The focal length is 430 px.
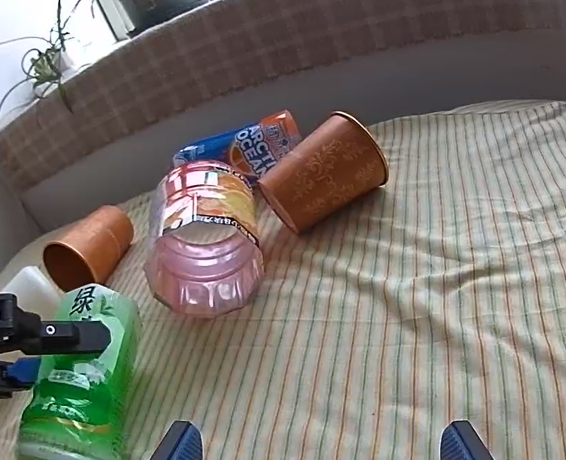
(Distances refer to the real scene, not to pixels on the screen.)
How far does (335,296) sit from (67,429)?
17.8cm

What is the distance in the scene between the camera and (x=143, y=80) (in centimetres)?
56.8

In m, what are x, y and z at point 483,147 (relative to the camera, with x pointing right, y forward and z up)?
(0.166, 0.331, 0.076)

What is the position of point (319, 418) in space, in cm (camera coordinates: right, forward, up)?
(1.8, 20.1, -9.5)

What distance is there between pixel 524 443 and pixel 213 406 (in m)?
0.170

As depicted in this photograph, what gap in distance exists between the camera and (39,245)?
60.0 cm

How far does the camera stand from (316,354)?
235 millimetres

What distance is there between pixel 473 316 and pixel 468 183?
0.131 meters

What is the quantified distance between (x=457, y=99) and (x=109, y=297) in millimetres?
466

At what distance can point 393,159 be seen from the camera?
380 millimetres

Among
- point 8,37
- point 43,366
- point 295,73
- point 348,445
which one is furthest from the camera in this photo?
point 8,37

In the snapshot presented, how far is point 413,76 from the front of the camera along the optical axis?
502 mm

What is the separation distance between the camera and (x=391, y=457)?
16.8 cm

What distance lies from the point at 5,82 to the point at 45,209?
0.988 ft

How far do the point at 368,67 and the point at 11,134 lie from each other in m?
0.601

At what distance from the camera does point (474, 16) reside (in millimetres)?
438

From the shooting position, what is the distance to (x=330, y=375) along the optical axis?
22.0 centimetres

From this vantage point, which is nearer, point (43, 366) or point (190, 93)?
point (43, 366)

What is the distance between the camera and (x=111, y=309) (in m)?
0.248

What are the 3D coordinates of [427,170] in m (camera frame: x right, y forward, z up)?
(0.119, 0.344, 0.054)

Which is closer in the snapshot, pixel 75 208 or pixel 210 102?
pixel 210 102

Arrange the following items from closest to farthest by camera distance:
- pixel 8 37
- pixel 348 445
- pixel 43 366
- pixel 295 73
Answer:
pixel 348 445, pixel 43 366, pixel 295 73, pixel 8 37
